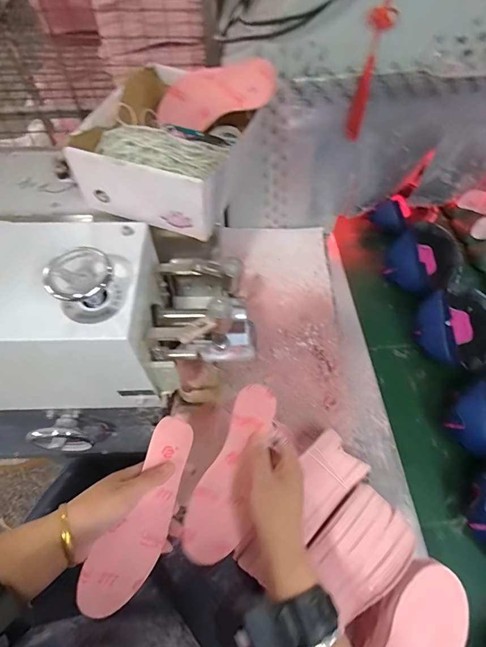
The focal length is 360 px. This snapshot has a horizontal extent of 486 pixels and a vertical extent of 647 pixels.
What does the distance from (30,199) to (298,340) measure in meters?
0.49

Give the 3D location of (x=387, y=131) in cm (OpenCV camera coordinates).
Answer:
(25.4, -33.9, 64.4)

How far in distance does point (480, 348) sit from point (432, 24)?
545 mm

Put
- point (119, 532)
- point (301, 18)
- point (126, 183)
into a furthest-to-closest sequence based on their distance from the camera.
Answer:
point (301, 18) > point (126, 183) > point (119, 532)

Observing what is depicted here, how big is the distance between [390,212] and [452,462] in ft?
1.80

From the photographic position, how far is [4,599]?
0.30m

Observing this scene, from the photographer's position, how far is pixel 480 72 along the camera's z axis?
576 millimetres

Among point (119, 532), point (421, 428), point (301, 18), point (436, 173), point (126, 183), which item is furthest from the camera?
point (436, 173)

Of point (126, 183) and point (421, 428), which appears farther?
point (421, 428)

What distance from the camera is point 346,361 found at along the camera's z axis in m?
0.66

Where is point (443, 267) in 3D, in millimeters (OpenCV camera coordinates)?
(450, -125, 818)

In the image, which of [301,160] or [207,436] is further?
[301,160]

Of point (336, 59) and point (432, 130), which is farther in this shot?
point (432, 130)

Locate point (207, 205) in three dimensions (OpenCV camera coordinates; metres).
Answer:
(-0.043, -0.140, 0.432)

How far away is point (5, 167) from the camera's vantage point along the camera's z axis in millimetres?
537

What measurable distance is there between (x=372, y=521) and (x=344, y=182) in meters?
0.60

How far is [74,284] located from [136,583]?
0.32m

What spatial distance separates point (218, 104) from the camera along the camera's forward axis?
51.2 centimetres

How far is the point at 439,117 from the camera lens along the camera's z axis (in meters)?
0.63

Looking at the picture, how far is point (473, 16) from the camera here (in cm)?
51.3

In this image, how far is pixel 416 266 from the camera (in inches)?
29.21

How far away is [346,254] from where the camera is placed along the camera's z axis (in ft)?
2.81

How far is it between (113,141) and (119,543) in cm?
48.0
